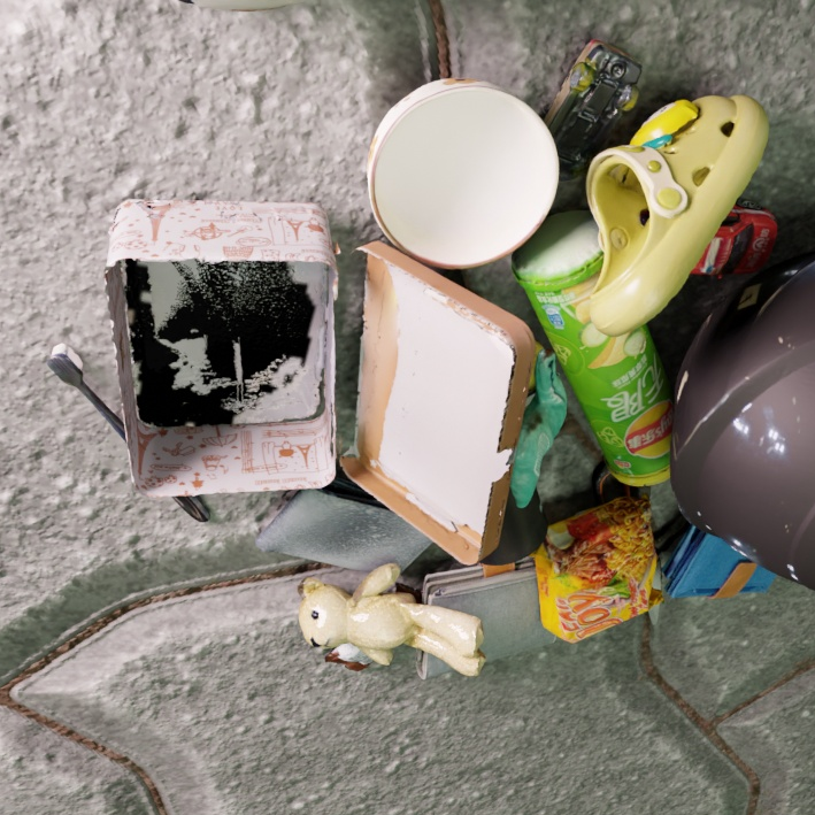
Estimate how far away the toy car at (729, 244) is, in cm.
73.4
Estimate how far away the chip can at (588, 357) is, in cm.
75.2
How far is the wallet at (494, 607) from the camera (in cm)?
90.4
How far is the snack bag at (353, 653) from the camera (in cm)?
89.3
